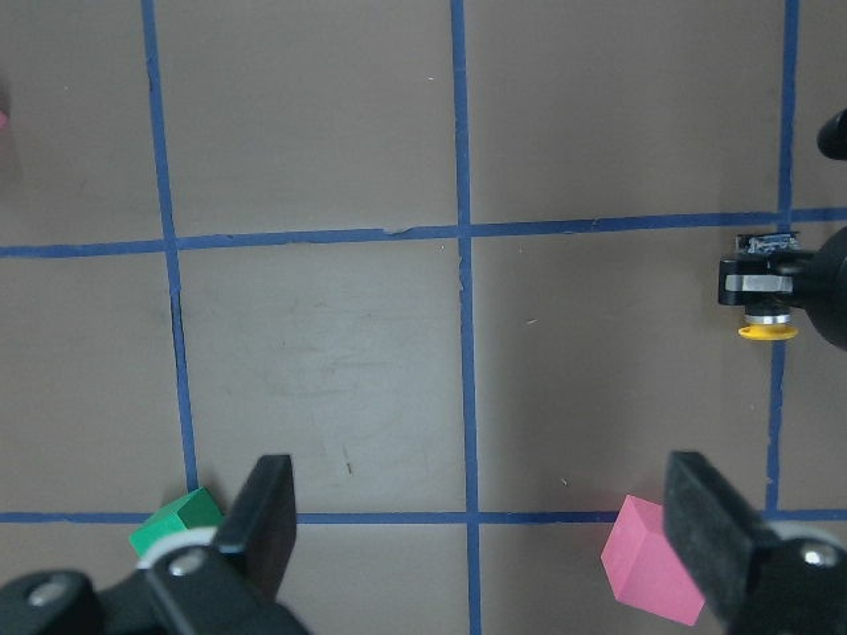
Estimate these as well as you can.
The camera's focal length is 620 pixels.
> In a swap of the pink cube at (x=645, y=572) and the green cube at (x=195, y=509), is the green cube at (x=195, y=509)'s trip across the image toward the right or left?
Right
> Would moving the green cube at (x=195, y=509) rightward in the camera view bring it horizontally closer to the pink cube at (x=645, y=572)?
Yes
